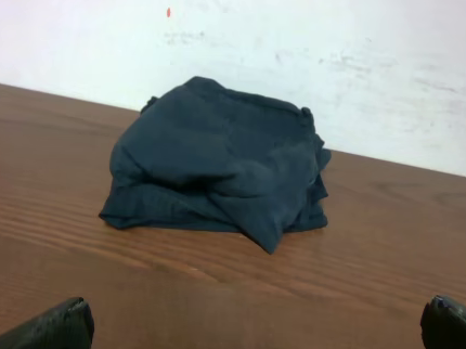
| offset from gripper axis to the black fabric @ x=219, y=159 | left by 4cm, then down by 5cm |
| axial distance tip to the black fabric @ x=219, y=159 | 25cm |
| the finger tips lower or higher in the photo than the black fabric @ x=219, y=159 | lower |
